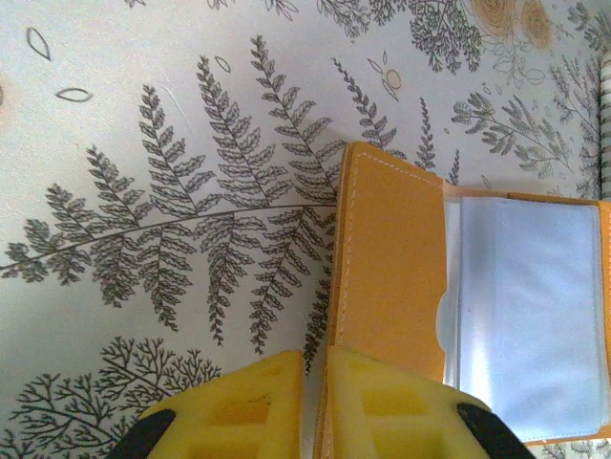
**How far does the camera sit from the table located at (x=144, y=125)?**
9.3 cm

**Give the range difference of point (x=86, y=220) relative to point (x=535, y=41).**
-11.6 cm

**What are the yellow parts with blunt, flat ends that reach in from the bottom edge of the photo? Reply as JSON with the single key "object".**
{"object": "gripper fingers"}

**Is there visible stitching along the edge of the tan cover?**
Yes, there is.

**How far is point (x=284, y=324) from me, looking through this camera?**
11.0 cm

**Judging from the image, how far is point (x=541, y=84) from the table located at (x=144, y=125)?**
20.9 cm

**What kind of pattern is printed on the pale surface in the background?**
It has a botanical pattern of ferns and other leafy plants.

